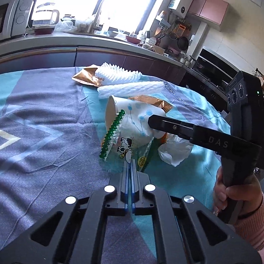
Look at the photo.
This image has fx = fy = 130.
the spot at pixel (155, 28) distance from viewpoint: 1.239 metres
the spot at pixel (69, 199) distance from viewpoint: 0.064 metres
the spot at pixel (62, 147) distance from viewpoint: 0.141 metres
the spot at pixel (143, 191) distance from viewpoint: 0.080 metres
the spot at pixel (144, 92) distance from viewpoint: 0.209 metres
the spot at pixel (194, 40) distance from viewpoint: 1.459 metres
